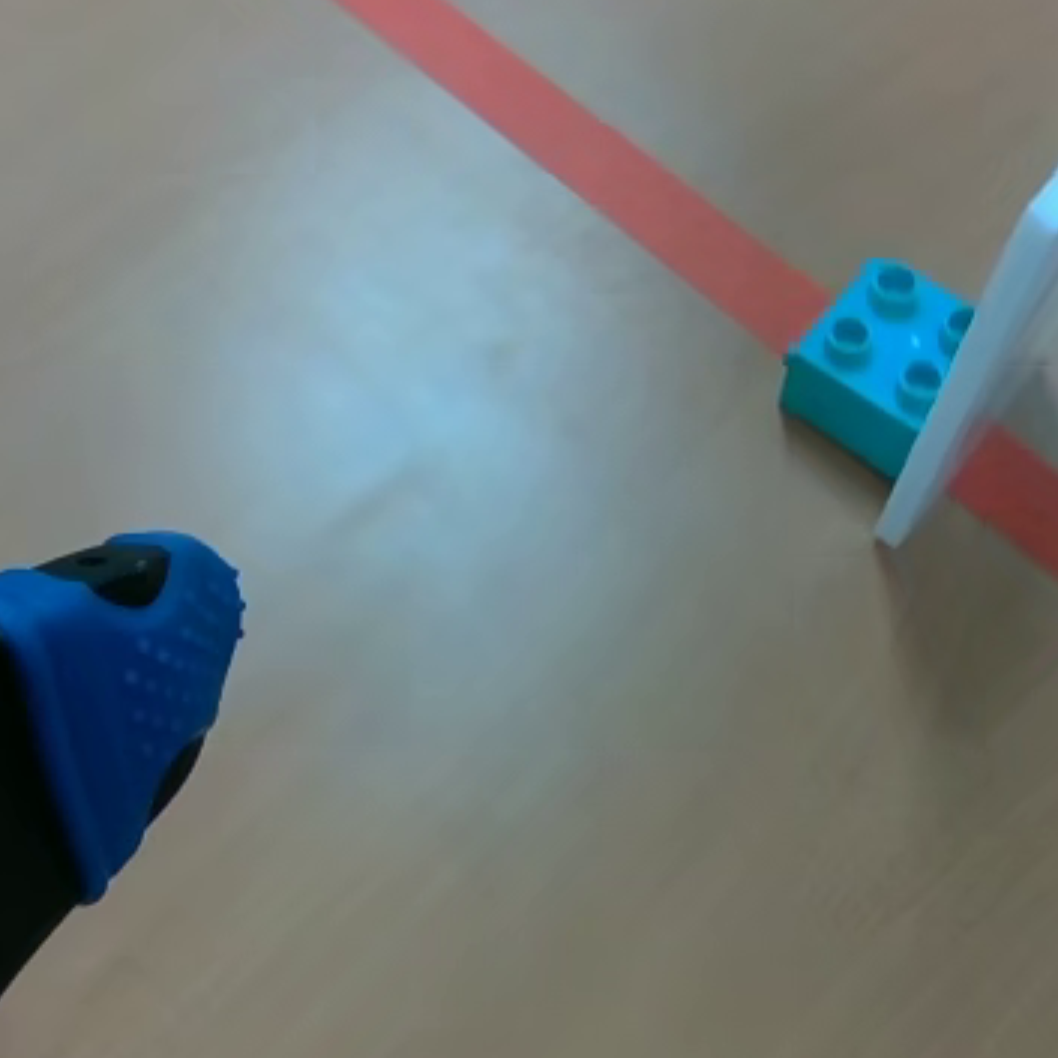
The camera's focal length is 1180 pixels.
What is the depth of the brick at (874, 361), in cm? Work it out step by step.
Physical size ≈ 3.5 cm
Opposite edges: (828, 439), (925, 277)
Size in the image = √((925 - 828)² + (439 - 277)²) = 189 px
Distance = focal length × physical size / size in the image = 1180 × 3.5 / 189 = 21.9 cm
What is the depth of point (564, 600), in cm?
21.6
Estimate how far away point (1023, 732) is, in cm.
21.3
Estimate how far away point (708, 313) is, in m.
0.24
